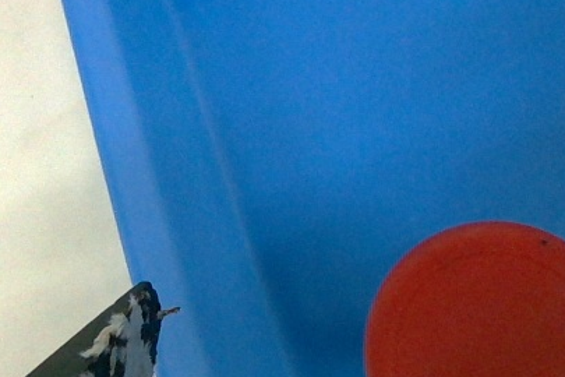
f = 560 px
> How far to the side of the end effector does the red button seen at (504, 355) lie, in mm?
right by 13 millimetres
